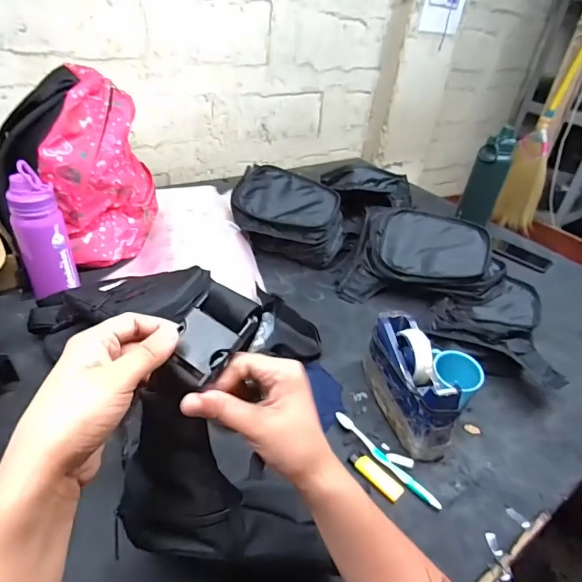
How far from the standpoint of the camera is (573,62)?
61.49 inches

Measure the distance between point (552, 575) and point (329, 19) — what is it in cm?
181.6

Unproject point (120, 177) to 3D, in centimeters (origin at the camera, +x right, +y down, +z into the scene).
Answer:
(-32.8, -21.8, 80.8)

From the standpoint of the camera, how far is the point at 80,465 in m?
0.229

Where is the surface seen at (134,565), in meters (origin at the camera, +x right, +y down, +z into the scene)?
(-0.168, 0.295, 0.444)

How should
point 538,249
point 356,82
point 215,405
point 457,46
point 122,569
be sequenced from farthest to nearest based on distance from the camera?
point 457,46, point 356,82, point 538,249, point 122,569, point 215,405

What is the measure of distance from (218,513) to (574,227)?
2188 mm

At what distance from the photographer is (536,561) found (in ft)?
4.094

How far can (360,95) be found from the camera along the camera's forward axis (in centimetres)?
156.5

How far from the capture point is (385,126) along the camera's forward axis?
5.220ft

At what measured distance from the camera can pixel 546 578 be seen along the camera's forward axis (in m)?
1.204

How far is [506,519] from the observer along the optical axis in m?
0.535

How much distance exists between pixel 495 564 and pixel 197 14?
1332 mm

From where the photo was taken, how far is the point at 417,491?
0.546 meters

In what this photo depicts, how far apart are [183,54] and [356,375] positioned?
0.994 m

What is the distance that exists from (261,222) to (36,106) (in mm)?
460

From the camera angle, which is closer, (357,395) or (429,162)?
(357,395)

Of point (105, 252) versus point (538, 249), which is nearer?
point (105, 252)

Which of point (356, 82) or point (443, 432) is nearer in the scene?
point (443, 432)

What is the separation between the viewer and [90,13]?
39.30 inches

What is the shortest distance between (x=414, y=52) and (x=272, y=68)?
0.533m

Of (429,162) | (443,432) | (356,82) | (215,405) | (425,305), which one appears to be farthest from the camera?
(429,162)

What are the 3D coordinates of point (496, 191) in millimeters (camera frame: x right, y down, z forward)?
(536, -259, 1084)
